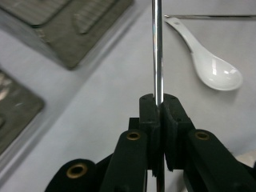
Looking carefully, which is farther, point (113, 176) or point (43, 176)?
point (43, 176)

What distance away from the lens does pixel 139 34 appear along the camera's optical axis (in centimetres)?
24.1

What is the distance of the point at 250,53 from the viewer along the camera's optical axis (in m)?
0.212

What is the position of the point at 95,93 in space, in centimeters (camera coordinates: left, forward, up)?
(3.8, 21.3, 0.2)

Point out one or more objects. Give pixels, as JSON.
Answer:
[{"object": "metal rod", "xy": [156, 48]}]

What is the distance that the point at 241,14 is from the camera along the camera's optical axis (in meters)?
0.238

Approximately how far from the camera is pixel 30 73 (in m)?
0.233

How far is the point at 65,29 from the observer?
0.182 m

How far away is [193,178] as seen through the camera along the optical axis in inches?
2.58

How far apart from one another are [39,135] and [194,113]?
17.5 cm

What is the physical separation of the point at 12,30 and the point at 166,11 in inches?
8.11

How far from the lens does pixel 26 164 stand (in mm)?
190

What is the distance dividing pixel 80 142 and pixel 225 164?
0.542 feet

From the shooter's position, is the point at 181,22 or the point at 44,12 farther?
the point at 44,12

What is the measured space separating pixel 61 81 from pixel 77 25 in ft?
0.237

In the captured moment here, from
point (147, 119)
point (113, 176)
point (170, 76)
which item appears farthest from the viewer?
point (170, 76)

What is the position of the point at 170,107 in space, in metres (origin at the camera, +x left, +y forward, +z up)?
(-0.022, 0.089, -0.006)

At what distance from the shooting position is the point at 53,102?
0.705 feet
